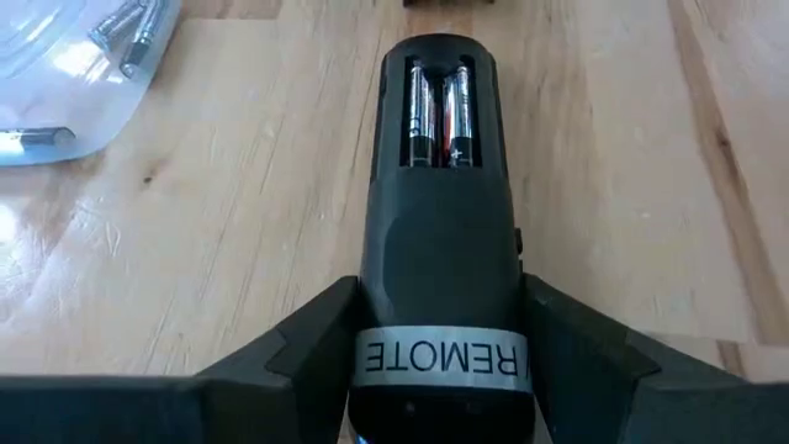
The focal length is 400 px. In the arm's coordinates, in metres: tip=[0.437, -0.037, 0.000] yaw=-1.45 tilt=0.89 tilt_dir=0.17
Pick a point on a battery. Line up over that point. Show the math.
Battery: at (459, 121)
Spot straight below the gripper: (434, 294)
Gap right in the image: about 0.009 m
Gap up in the image: about 0.050 m
Image right, in the arm's axes = (cos(yaw), sin(yaw)) = (cos(-1.45), sin(-1.45)) = (0.121, -0.993)
Image up, in the arm's axes = (-sin(yaw), cos(yaw)) = (0.993, 0.121)
Move = gap right * image right + gap up * image up = 0.009 * (0.121, -0.993) + 0.050 * (0.993, 0.121) = (0.051, -0.003) m
Target = tip + move = (0.437, -0.037) + (0.051, -0.003) = (0.488, -0.040) m
Distance to move = sqrt(0.051^2 + (-0.003)^2) = 0.051 m
Lined up before moving (within 0.02 m)? 0.051 >= 0.02, so no
